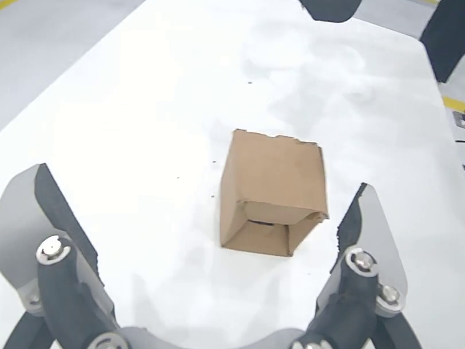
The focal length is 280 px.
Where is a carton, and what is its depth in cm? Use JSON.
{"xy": [272, 191], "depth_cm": 20.9}
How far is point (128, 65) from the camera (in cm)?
41.5
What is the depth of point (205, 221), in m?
0.283
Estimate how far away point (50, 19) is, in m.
1.577
